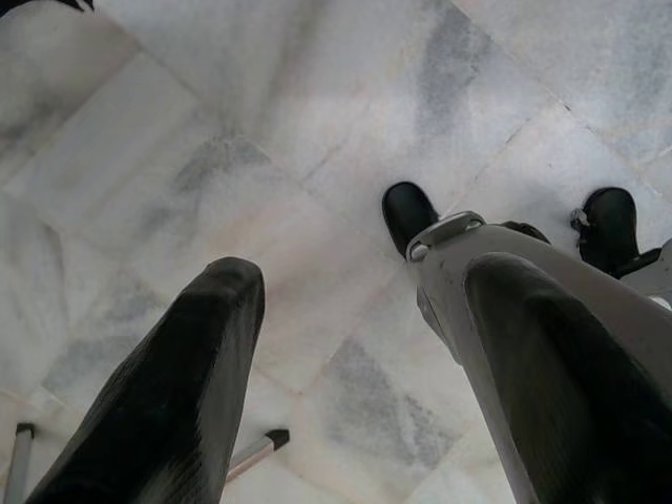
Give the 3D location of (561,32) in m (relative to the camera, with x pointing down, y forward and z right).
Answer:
(-0.307, 0.586, 0.305)

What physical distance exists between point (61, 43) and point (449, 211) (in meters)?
0.63

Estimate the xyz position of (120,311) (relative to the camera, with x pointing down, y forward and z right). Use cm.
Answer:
(9.5, 69.9, -36.4)

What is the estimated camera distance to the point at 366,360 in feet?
2.24

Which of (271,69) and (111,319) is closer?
(271,69)

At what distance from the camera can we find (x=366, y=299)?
0.67 meters

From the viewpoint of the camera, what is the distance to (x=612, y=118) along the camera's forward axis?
0.60 m

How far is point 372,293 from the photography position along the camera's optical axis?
664 millimetres

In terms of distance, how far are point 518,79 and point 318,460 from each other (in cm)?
67.3

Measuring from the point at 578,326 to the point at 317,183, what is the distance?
1.934 ft

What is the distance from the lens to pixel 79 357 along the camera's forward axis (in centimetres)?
72.0

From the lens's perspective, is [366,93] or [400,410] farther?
[400,410]

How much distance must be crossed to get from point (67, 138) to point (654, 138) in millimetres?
869

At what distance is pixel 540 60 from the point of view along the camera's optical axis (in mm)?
593

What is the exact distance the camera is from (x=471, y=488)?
711 mm

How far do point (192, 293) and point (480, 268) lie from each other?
0.07 meters

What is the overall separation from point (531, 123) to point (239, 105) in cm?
42.4

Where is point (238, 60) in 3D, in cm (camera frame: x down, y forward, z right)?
(-28.2, 61.7, -14.9)

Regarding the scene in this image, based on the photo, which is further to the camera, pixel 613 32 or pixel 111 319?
pixel 111 319

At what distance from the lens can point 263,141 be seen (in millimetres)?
635

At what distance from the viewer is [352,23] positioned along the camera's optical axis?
59.9 cm
